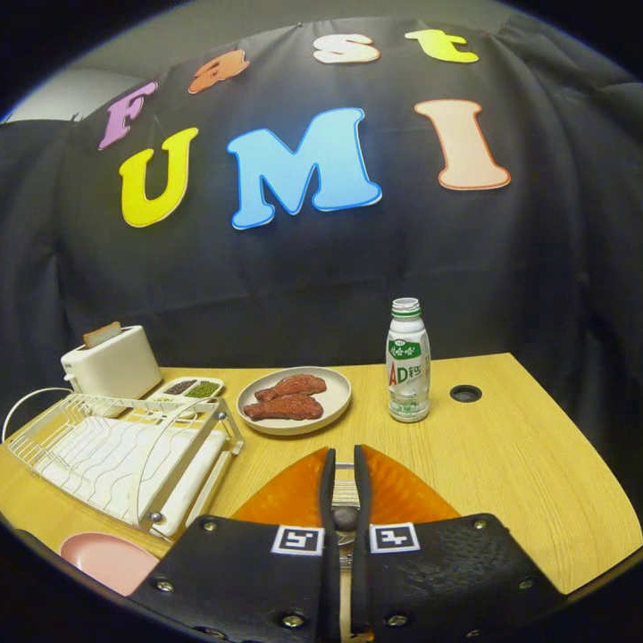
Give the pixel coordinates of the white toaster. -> (112,361)
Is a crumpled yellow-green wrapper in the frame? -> no
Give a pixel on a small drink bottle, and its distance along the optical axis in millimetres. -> (409,361), 366 millimeters
